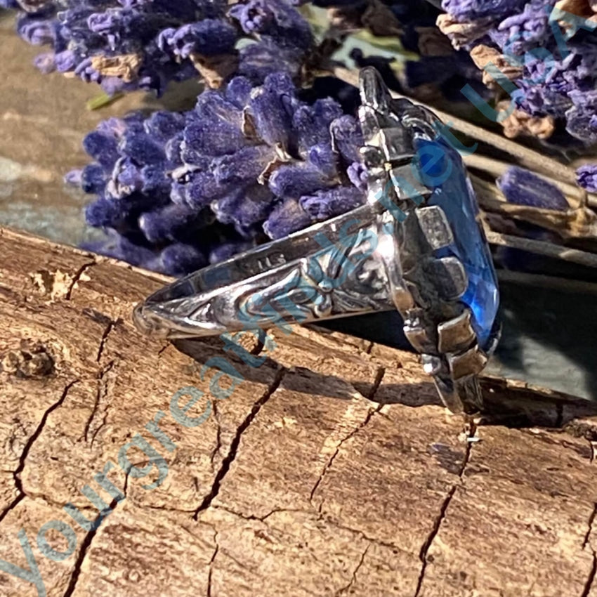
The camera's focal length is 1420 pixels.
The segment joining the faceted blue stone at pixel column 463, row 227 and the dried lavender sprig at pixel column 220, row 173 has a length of 21 mm.
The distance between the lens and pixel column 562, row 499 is 98 mm.
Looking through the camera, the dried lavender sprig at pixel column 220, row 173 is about 110 mm away.
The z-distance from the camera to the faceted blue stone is 100 mm.
